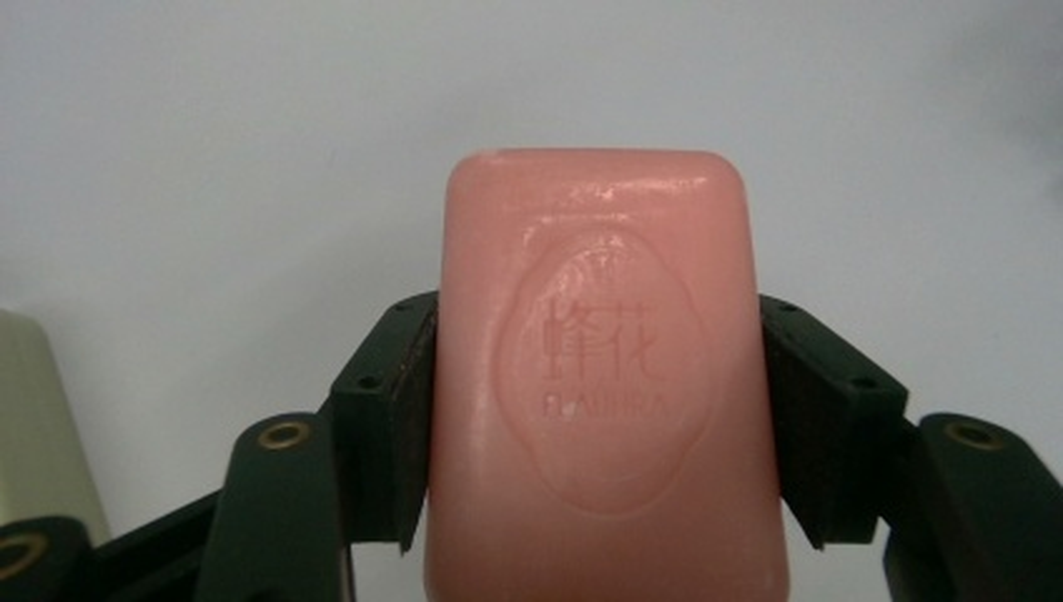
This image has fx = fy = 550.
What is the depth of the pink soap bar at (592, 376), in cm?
8.1
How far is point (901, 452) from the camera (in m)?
0.068
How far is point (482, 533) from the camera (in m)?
0.074
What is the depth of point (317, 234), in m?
0.201
